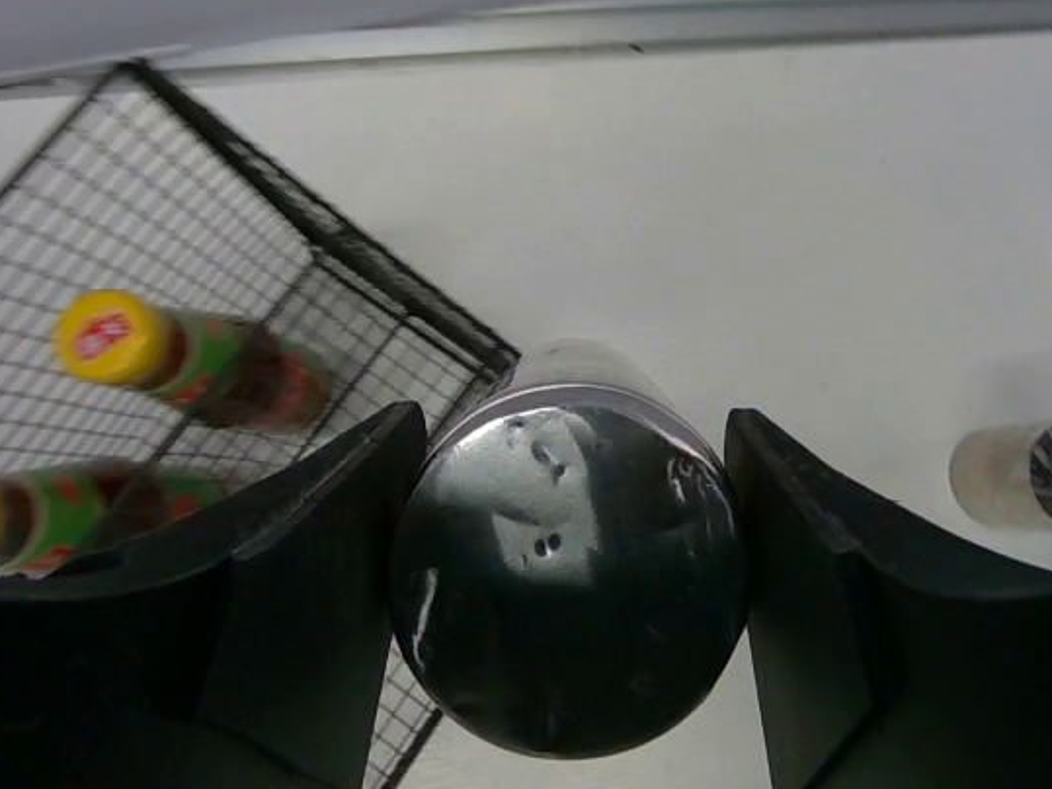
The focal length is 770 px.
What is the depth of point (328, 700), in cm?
9.9
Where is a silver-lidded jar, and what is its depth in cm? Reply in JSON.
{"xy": [570, 565], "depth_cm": 10.4}
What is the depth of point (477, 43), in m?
0.537
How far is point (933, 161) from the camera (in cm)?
53.5
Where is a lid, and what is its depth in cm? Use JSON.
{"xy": [112, 334], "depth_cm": 25.5}
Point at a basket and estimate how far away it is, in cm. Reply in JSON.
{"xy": [141, 198], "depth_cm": 49.7}
